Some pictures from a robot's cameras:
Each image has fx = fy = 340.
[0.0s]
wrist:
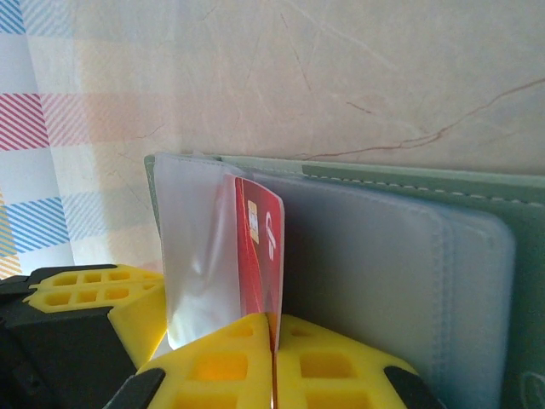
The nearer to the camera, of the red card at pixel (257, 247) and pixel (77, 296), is the red card at pixel (257, 247).
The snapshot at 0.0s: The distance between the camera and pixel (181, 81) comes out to 13.5cm.
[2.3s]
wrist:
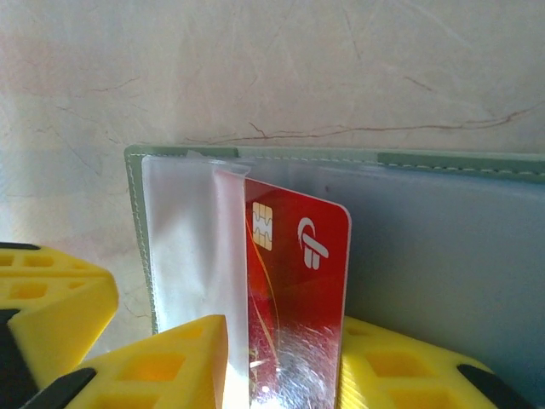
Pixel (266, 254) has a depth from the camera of 8.2cm.
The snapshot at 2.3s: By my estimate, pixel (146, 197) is 13.9cm from the camera.
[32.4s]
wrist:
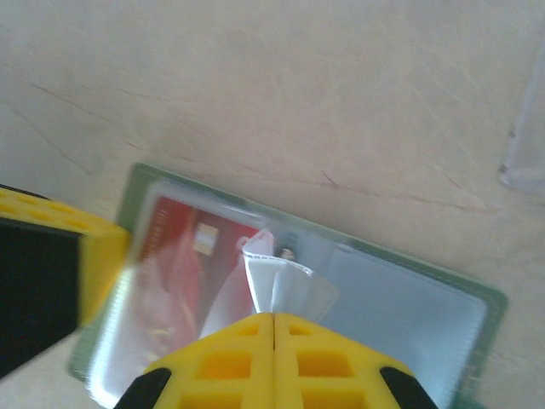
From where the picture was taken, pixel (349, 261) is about 13.6cm away.
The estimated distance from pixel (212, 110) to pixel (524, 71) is 12.4cm.
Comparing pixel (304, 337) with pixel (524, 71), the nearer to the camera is pixel (304, 337).
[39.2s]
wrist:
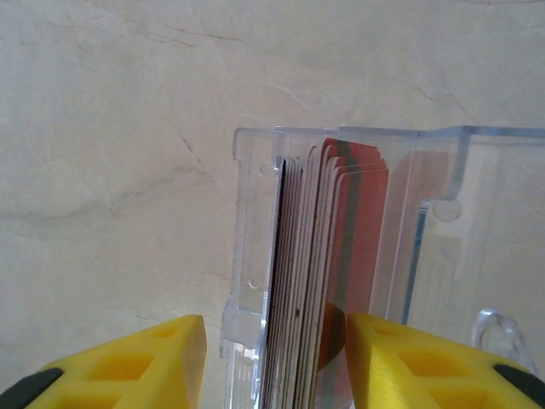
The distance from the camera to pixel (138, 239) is 20.7cm.
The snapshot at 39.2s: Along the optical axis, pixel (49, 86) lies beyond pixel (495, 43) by 7.3cm.
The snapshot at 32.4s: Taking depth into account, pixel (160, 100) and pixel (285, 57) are 6.0cm apart.
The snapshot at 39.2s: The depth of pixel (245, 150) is 17.8cm.
